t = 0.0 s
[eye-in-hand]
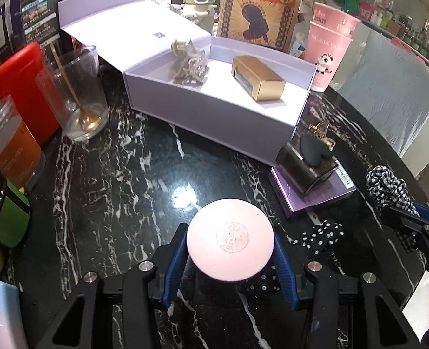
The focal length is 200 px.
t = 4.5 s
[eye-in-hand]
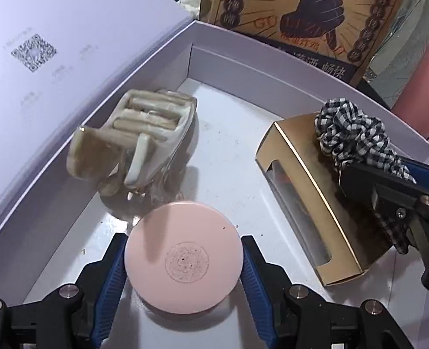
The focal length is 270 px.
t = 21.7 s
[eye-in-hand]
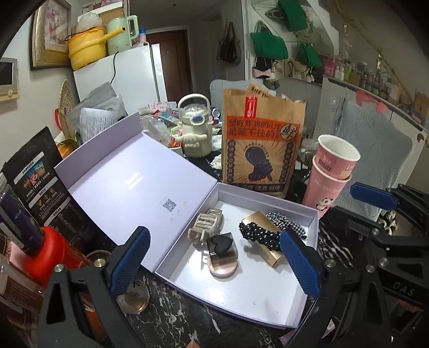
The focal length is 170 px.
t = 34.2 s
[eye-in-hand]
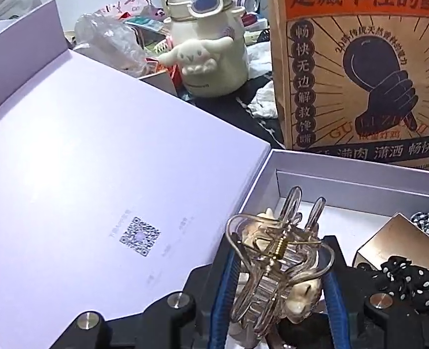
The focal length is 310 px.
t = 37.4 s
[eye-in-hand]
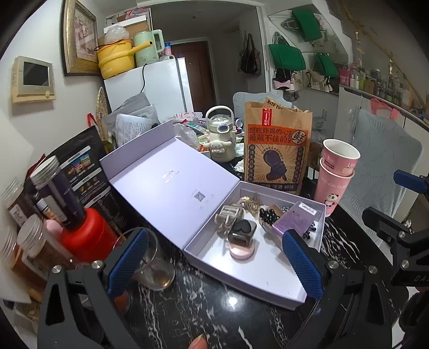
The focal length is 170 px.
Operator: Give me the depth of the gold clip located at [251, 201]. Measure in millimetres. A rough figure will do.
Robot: About 391 mm.
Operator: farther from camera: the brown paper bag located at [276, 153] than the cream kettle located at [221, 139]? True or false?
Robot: False.
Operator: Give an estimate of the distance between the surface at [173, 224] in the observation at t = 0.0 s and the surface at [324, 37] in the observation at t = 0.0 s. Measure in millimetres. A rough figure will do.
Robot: About 358 mm.
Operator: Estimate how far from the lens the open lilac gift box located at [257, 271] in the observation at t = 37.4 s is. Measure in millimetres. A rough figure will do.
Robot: About 270 mm.
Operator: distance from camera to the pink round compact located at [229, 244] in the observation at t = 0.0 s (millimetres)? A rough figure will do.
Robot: About 101 mm.
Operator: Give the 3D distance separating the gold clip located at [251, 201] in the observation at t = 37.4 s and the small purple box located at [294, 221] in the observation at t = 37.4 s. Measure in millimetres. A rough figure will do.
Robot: About 144 mm.
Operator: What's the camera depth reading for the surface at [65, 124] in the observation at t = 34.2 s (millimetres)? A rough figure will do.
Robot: About 210 mm.
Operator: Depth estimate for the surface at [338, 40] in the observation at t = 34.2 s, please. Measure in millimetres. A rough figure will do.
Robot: About 168 mm.
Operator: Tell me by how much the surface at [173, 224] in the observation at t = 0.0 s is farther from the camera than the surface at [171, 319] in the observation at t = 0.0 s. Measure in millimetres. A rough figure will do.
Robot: About 48 mm.
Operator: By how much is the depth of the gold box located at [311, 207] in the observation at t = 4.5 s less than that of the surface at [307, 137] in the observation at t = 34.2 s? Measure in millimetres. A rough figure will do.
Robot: 78 mm.
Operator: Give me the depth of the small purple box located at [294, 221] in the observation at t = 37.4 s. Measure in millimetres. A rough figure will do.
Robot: About 258 mm.
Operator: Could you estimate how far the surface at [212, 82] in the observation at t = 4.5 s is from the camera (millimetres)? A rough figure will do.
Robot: About 210 mm.
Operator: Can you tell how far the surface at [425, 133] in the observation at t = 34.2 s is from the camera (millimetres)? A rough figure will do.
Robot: About 200 mm.
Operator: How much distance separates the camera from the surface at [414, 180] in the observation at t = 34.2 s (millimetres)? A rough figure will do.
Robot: About 183 mm.
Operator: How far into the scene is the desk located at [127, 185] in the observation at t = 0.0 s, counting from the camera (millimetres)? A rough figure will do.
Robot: About 183 mm.
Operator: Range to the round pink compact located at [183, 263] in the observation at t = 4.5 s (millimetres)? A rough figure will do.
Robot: About 101 mm.
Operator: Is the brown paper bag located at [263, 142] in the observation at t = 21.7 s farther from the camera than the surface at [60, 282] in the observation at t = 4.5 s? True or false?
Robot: True.
